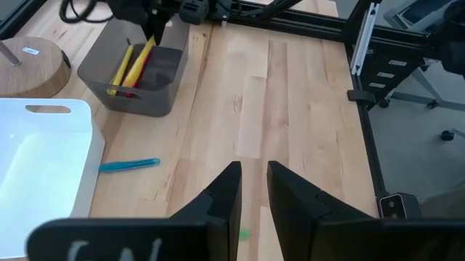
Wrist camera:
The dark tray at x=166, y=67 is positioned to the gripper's left.
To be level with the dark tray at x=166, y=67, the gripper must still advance 0.405 m.
